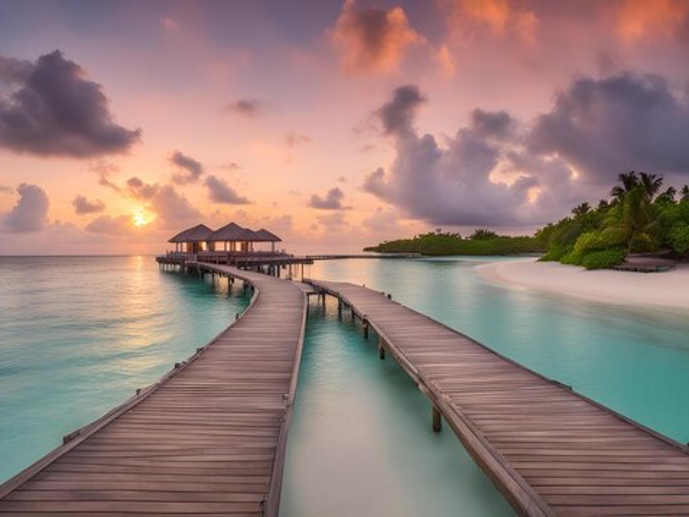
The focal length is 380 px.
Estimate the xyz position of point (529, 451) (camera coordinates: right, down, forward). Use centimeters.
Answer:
(221, 233, 477)

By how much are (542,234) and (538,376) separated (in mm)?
81963

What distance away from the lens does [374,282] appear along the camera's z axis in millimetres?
41647

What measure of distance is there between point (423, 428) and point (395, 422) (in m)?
0.59

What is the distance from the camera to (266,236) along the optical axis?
44077mm

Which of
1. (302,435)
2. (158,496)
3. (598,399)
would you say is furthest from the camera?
(598,399)

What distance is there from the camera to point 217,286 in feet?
114

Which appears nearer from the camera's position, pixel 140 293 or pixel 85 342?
pixel 85 342

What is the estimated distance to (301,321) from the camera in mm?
12113

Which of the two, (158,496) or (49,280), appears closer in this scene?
(158,496)

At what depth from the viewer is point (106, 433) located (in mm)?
4704

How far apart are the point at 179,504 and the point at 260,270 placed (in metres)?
41.0

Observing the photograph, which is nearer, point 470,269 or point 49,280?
point 49,280

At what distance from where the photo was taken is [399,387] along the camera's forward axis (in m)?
9.65

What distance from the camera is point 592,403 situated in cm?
608

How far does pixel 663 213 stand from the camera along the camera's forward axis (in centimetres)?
3312

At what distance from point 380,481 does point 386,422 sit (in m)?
1.98

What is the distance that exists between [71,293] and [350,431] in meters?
33.5

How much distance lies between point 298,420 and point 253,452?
3.45 metres

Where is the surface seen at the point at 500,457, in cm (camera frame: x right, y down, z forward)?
(172, 222, 439)

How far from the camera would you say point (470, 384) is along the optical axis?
6965 mm

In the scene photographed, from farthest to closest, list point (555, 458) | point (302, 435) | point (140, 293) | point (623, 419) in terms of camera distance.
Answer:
1. point (140, 293)
2. point (302, 435)
3. point (623, 419)
4. point (555, 458)

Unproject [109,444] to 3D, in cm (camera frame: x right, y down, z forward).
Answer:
(-286, 225, 446)
